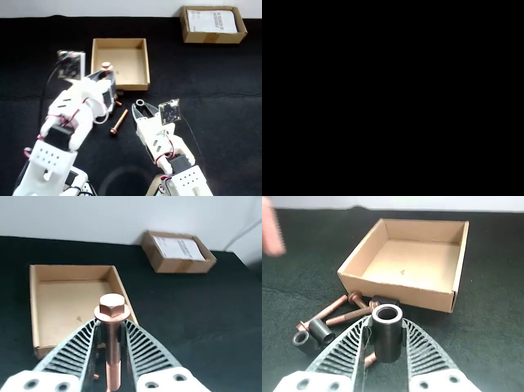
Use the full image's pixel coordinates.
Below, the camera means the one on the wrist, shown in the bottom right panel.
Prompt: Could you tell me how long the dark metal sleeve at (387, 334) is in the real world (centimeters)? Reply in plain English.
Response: Roughly 4.2 cm at its longest.

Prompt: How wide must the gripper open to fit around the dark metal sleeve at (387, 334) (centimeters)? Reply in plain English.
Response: Looks like 1.9 cm.

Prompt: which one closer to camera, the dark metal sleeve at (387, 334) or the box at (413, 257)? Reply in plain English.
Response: That's the dark metal sleeve.

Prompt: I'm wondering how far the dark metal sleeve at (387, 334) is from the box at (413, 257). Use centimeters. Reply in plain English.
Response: ~22.8 cm

